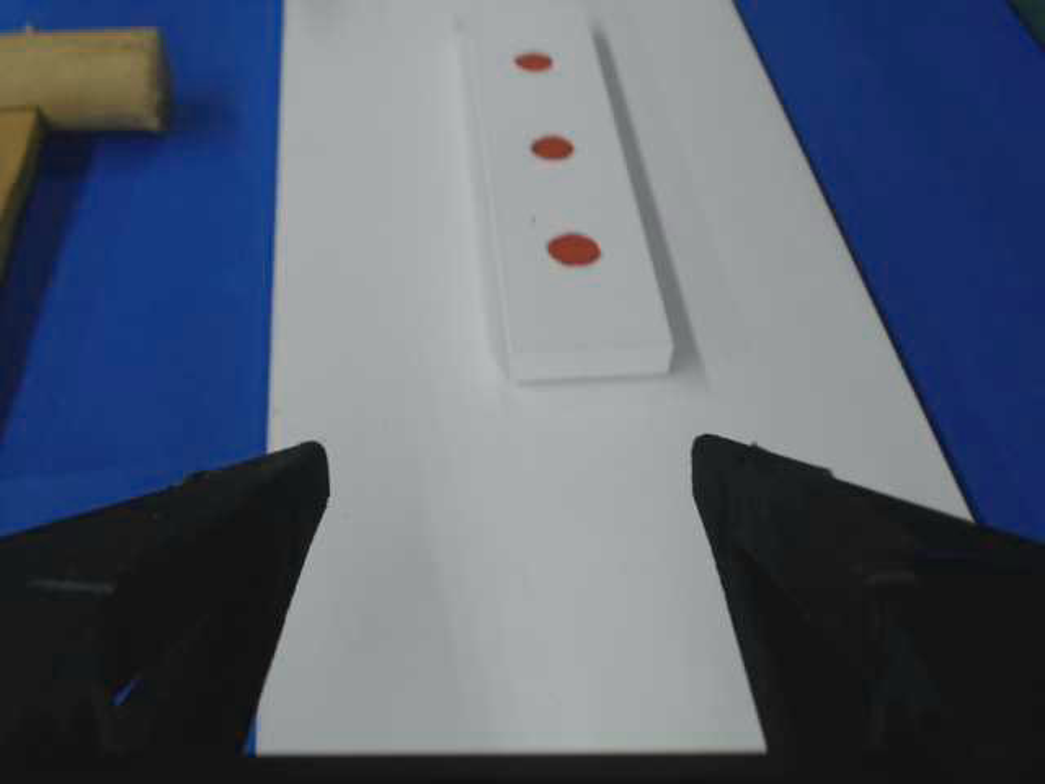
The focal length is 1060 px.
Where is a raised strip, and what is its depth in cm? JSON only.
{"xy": [588, 335], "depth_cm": 36.3}
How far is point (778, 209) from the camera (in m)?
0.44
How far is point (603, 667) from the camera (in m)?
0.30
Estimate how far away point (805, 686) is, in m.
0.12
